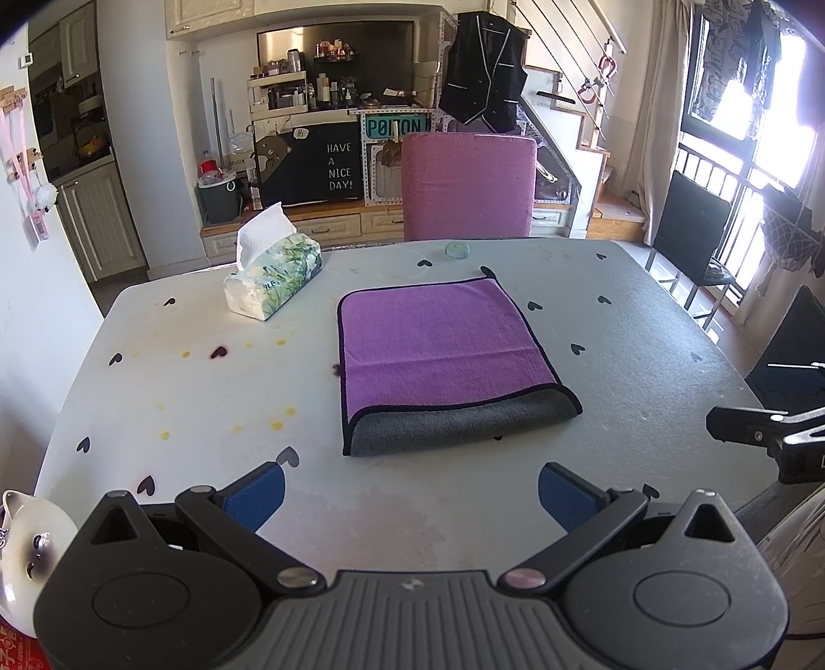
Which way should a virtual pan shift the view, left or right, so that the tissue box at (x=273, y=281) drifts toward the centre?
Answer:
Left
If the black chair at (x=691, y=232) were nudged slightly rightward in the image, would it get farther sideways from the pink chair at (x=467, y=186)?
Answer:
Yes
